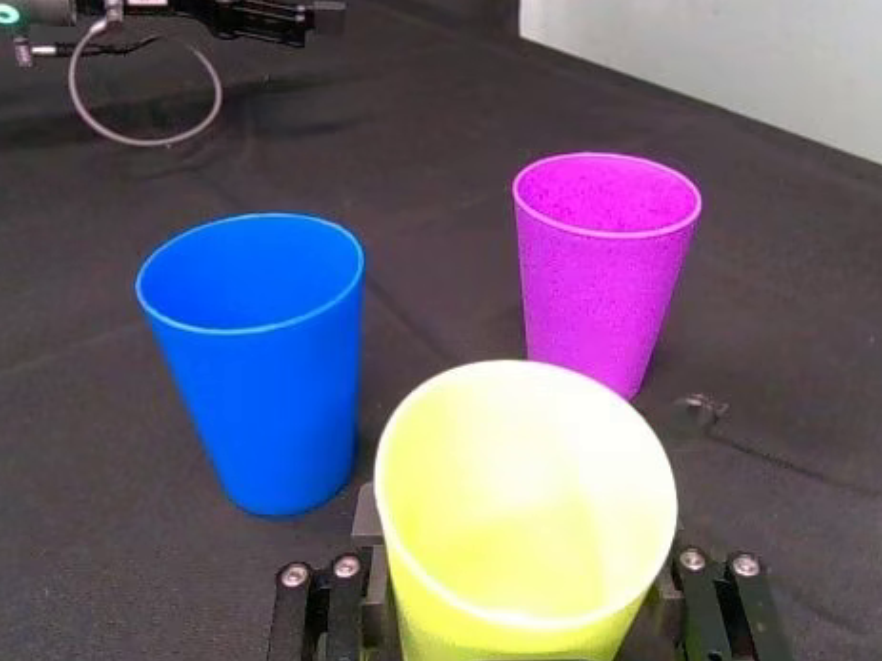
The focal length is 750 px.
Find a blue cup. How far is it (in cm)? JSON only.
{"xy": [256, 355], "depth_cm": 19.1}
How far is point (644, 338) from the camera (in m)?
0.261
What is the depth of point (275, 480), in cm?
22.6
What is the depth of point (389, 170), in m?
0.458
